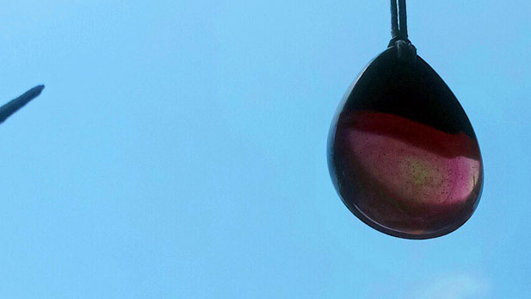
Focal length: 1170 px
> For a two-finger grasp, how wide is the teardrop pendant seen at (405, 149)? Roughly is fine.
34 millimeters
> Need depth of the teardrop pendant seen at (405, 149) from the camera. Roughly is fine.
263 millimeters
